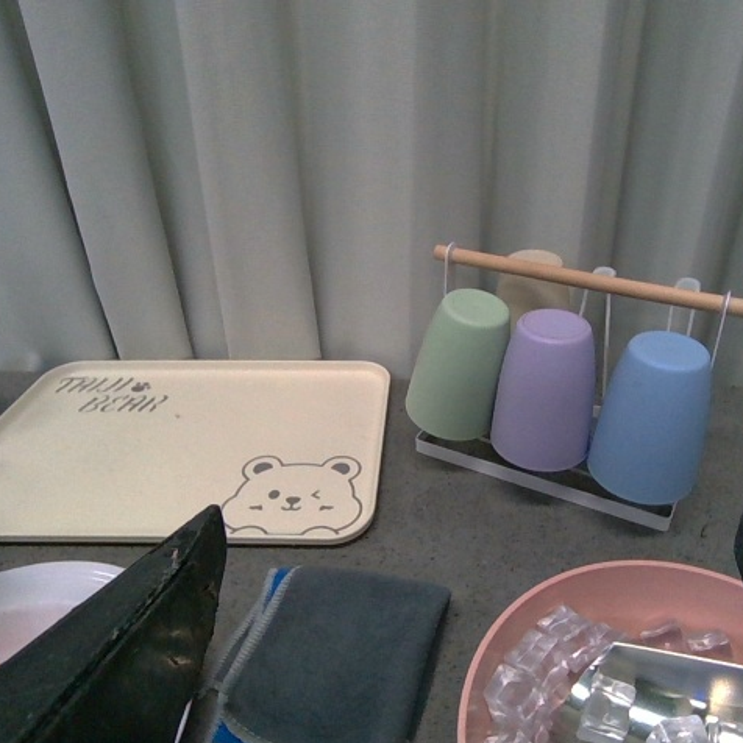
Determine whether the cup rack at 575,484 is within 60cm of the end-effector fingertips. yes
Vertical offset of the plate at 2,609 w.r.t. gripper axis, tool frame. down by 26.1cm
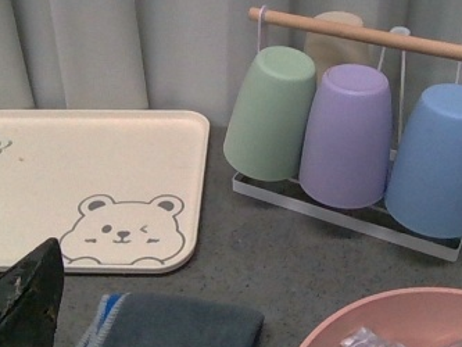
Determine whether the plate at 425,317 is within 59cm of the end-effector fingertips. yes
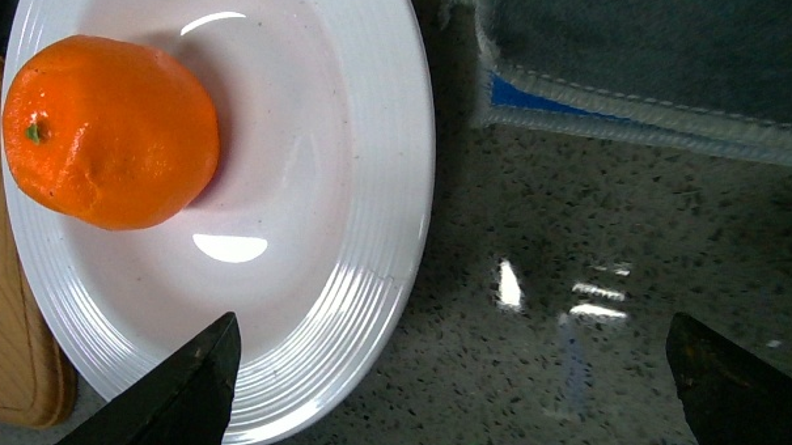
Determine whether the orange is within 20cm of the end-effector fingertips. yes
